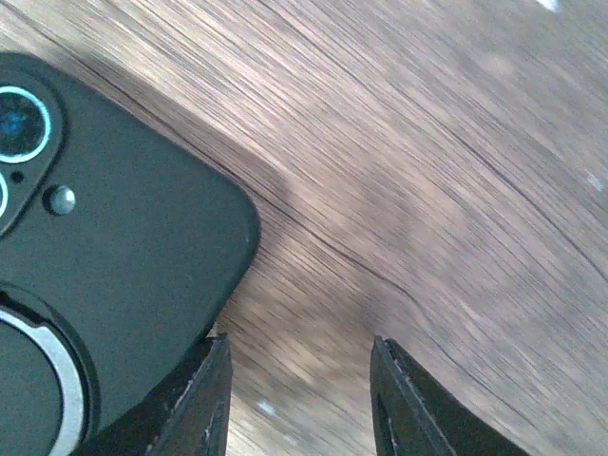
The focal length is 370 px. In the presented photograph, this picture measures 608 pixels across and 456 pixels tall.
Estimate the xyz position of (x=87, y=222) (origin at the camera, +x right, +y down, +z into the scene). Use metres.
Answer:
(-0.047, -0.001, 0.080)

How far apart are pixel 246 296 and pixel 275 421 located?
3.6 centimetres

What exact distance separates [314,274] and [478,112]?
6.2cm

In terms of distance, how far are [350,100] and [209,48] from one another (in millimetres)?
38

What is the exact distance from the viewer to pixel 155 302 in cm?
8.3

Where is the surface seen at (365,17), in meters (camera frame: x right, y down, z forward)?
(0.016, -0.054, 0.095)

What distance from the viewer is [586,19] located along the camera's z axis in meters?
0.099

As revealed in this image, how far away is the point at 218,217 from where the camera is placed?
8.3cm

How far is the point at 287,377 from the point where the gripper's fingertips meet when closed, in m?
0.010

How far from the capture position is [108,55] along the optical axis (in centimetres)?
9.1

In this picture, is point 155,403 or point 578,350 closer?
point 155,403

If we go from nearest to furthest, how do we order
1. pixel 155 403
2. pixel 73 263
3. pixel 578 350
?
pixel 155 403, pixel 73 263, pixel 578 350

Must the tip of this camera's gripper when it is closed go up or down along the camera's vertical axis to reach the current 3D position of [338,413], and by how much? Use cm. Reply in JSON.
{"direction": "down", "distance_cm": 1.7}

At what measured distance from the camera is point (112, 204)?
8.1cm

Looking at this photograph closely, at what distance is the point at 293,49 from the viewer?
94mm

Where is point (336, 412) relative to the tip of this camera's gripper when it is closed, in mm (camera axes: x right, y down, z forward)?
(8, 17, 8)

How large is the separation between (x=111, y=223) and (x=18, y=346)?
3.5 centimetres

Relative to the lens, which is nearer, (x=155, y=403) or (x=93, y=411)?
(x=155, y=403)

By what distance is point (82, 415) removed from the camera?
3.25 inches

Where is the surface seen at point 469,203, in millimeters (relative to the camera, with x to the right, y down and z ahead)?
(46, -7, 101)

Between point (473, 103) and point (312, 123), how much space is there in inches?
1.73

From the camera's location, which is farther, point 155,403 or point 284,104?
point 284,104

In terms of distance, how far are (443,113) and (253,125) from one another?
5.0 cm

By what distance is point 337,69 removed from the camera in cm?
9.5

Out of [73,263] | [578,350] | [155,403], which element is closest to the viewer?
[155,403]

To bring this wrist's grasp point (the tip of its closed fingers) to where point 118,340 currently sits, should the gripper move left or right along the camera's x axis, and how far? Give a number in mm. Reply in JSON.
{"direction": "left", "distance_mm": 43}

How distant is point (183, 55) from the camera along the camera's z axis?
0.092m
